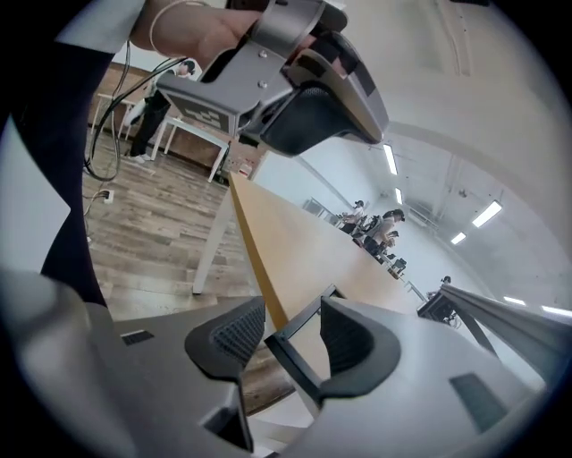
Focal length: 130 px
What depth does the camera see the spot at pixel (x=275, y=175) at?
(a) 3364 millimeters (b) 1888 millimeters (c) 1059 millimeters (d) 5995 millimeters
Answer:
a
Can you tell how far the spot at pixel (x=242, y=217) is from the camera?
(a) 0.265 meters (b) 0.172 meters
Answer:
a
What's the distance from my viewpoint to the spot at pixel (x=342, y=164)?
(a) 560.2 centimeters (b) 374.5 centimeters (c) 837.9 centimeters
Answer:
b
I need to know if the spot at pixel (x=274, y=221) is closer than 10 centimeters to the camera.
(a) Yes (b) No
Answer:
b
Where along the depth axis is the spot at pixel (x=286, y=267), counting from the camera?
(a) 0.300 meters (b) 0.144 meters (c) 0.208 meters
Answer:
c
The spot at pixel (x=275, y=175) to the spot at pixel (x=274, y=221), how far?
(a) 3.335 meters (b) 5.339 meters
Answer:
a
